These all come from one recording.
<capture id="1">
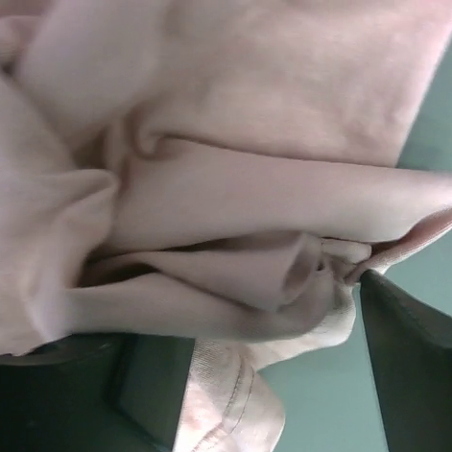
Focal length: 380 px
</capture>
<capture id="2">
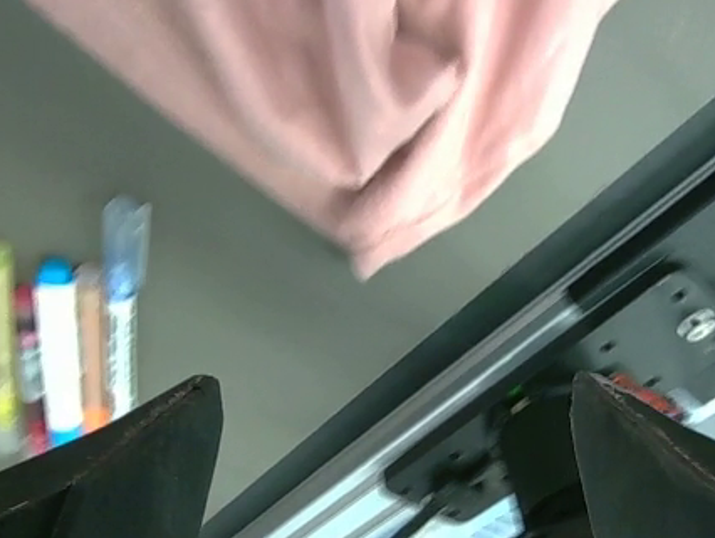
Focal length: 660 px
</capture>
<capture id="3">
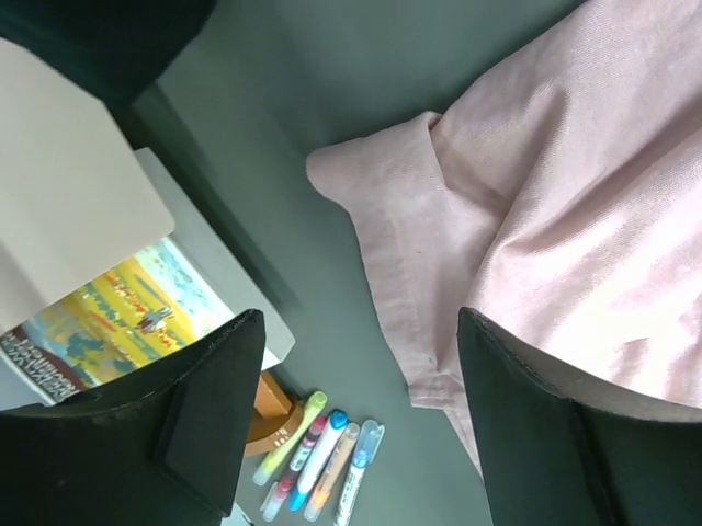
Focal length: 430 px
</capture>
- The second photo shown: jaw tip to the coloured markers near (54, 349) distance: 187 mm
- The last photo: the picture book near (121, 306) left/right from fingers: Left by 131 mm
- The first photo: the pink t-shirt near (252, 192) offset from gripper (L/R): Left by 8 mm
